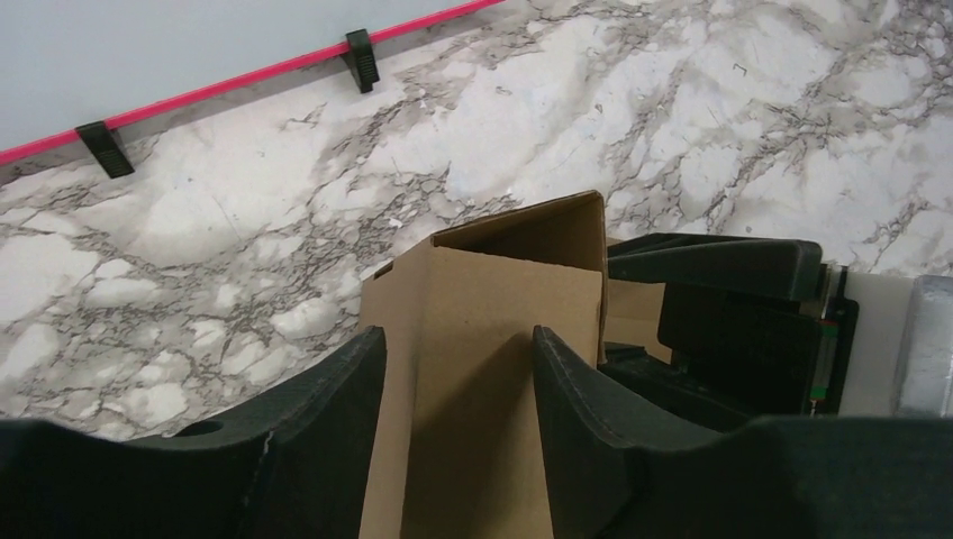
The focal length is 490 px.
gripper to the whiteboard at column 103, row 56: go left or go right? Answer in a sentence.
Compared with the jaws, the whiteboard is off to the left.
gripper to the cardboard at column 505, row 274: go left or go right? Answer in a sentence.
Compared with the jaws, the cardboard at column 505, row 274 is off to the right.
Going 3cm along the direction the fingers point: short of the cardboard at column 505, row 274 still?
No.
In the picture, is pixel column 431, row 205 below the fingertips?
No.
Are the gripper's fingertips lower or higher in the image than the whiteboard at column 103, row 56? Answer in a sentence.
In the image, the gripper's fingertips appear lower than the whiteboard at column 103, row 56.
